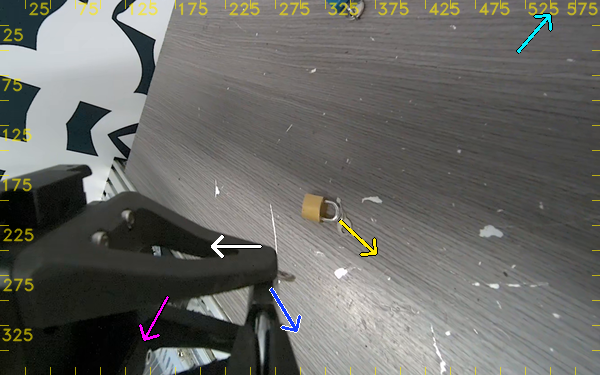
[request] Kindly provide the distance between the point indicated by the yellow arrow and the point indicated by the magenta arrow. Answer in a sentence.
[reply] As the crow flies, the point indicated by the yellow arrow to the point indicated by the magenta arrow is 16.5 centimetres.
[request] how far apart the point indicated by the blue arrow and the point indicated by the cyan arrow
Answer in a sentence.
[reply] The direct distance between the point indicated by the blue arrow and the point indicated by the cyan arrow works out to 27.1 centimetres.
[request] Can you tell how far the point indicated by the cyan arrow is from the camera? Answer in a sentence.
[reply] The camera sees the point indicated by the cyan arrow at a depth of 19.1 centimetres.
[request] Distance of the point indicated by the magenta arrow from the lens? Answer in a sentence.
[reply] Looking through the camera, the point indicated by the magenta arrow is about 13.3 centimetres away.
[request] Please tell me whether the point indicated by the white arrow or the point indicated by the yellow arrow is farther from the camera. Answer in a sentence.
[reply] For the point indicated by the white arrow versus the point indicated by the yellow arrow, the deeper object is the point indicated by the yellow arrow.
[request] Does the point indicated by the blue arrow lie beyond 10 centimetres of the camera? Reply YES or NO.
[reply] YES
